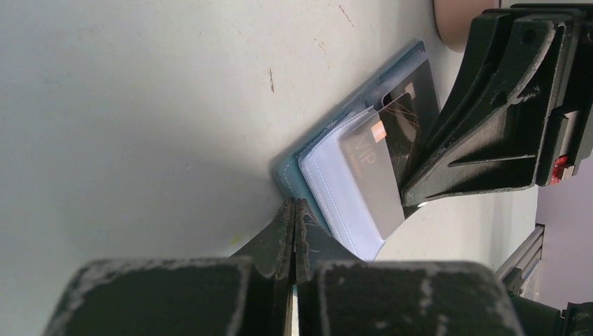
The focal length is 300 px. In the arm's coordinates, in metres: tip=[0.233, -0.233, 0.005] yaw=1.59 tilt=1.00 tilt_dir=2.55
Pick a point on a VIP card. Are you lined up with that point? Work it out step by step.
VIP card: at (374, 178)
Where the gripper would land if it went straight down: (288, 203)
Gap right in the image: about 0.059 m
Gap up in the image: about 0.008 m
Image right, in the arm's axes = (cos(yaw), sin(yaw)) = (cos(1.59), sin(1.59)) = (-0.019, 1.000)
Image up, in the arm's axes = (-sin(yaw), cos(yaw)) = (-1.000, -0.019)
Move = gap right * image right + gap up * image up = 0.059 * (-0.019, 1.000) + 0.008 * (-1.000, -0.019) = (-0.009, 0.059) m
Goal = tip + move = (0.233, -0.233) + (-0.009, 0.059) = (0.224, -0.174) m
Distance to move = sqrt((-0.009)^2 + 0.059^2) = 0.060 m
Lined up (within 0.02 m)? 0.060 >= 0.02, so no
